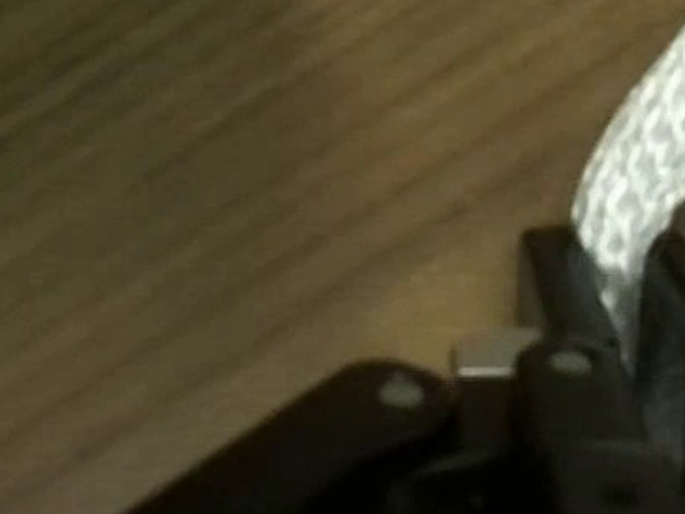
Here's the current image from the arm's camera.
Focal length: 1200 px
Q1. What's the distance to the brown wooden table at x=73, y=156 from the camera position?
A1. 0.17 m.

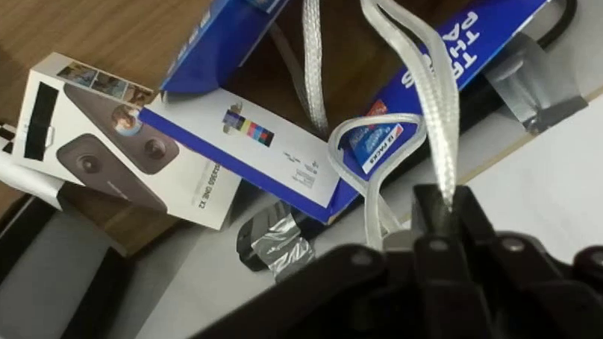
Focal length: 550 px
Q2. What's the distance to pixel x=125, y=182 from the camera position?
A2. 0.62 m.

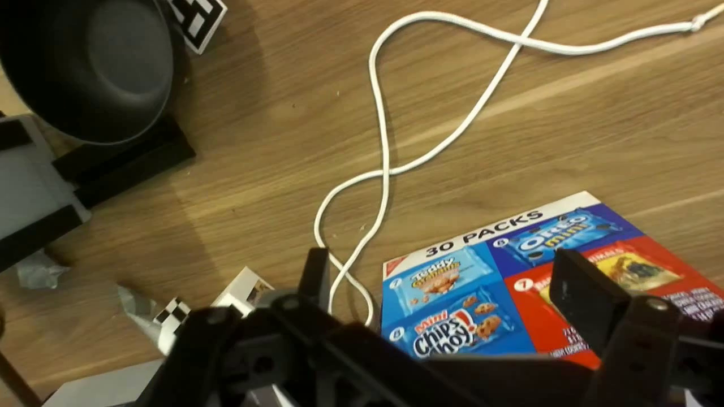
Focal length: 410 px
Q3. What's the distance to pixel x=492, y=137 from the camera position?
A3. 0.44 m.

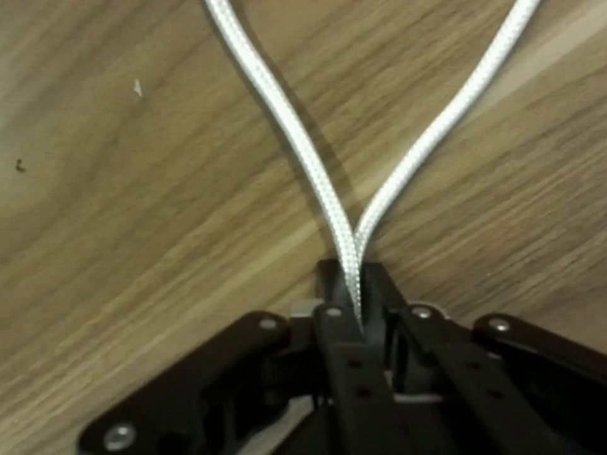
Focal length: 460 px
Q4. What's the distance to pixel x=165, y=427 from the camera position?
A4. 0.08 m.

